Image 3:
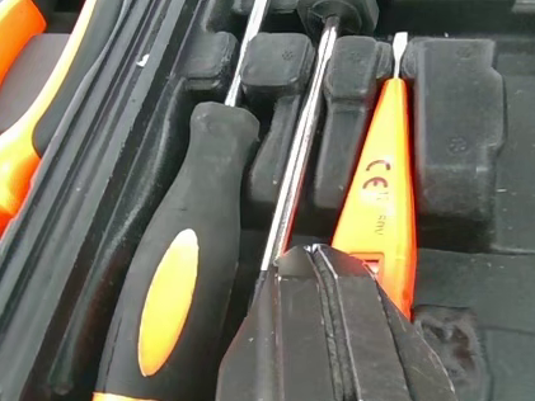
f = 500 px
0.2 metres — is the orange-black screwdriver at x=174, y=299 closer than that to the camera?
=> Yep
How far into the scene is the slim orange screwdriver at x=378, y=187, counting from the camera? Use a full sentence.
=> The depth of the slim orange screwdriver at x=378, y=187 is 0.111 metres.
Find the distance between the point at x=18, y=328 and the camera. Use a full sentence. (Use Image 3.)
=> From where the picture was taken, the point at x=18, y=328 is about 0.103 metres away.
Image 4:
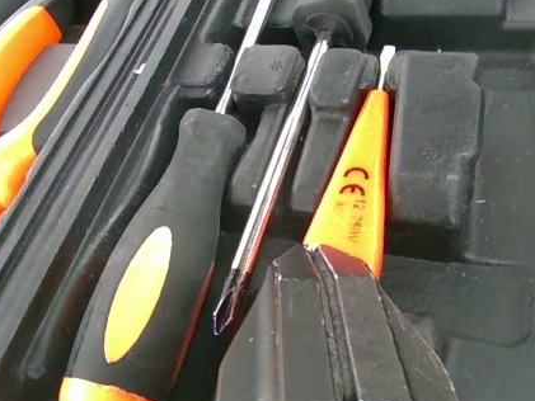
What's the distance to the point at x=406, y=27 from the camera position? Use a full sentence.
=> The point at x=406, y=27 is at a depth of 0.155 metres.
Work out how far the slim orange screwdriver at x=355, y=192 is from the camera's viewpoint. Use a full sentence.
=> Seen from the camera, the slim orange screwdriver at x=355, y=192 lies at a depth of 0.114 metres.
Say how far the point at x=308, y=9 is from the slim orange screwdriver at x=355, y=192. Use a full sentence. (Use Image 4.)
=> Taking depth into account, the point at x=308, y=9 and the slim orange screwdriver at x=355, y=192 are 0.066 metres apart.
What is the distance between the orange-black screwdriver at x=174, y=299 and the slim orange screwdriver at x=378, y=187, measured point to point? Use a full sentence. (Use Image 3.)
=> The orange-black screwdriver at x=174, y=299 and the slim orange screwdriver at x=378, y=187 are 0.050 metres apart.
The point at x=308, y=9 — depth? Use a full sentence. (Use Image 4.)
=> The point at x=308, y=9 appears at a camera distance of 0.150 metres.
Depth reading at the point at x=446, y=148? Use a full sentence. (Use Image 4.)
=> The distance from the camera to the point at x=446, y=148 is 0.113 metres.
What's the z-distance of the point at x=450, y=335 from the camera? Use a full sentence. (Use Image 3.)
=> From where the picture was taken, the point at x=450, y=335 is about 0.094 metres away.
